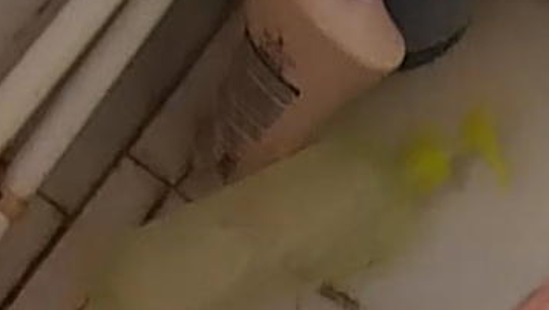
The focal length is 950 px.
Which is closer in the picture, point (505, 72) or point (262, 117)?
point (262, 117)

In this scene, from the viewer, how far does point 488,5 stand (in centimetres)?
72.0

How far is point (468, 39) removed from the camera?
0.708 metres

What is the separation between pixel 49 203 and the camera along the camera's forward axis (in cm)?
66.1

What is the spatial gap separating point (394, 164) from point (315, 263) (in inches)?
3.31

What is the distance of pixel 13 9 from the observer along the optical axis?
0.486 metres

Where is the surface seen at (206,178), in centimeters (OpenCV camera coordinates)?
(-4.9, 1.7, 68.4)

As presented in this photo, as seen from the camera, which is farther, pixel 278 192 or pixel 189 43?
pixel 189 43

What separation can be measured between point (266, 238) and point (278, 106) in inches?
3.19

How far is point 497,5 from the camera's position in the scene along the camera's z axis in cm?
72.2

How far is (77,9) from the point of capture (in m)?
0.475

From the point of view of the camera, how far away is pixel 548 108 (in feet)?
2.291

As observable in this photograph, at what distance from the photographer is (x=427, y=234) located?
67.6 centimetres

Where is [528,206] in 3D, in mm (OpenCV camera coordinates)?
(185, 37, 680)

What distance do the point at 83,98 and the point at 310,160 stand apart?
14.0 cm

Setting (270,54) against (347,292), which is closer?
(270,54)

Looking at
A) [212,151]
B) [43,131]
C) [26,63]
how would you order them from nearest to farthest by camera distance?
[26,63] → [43,131] → [212,151]

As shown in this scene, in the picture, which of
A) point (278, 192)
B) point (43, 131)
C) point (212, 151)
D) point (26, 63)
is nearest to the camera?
point (26, 63)

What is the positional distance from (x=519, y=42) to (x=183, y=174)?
271mm

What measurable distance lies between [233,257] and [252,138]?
8.0 centimetres

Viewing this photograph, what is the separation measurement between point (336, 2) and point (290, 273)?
0.182m

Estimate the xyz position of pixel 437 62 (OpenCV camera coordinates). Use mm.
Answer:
(120, -68, 698)

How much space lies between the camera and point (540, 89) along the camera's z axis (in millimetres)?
699
